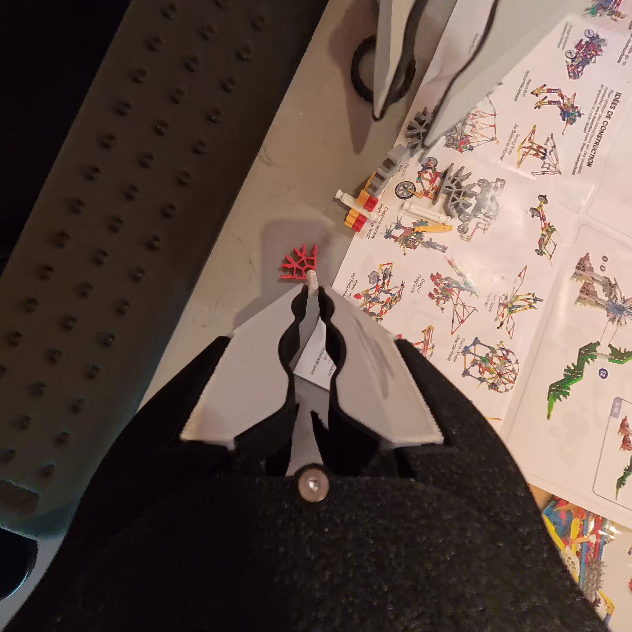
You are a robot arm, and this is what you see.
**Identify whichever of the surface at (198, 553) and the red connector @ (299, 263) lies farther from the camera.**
The red connector @ (299, 263).

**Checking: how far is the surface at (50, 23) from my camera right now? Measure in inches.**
6.2 in.

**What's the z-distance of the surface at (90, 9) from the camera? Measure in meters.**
0.176 m.

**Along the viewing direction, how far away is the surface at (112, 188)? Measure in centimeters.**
15.9 cm.

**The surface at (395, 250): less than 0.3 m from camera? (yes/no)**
Yes.

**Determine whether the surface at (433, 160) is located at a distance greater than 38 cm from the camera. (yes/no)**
No.

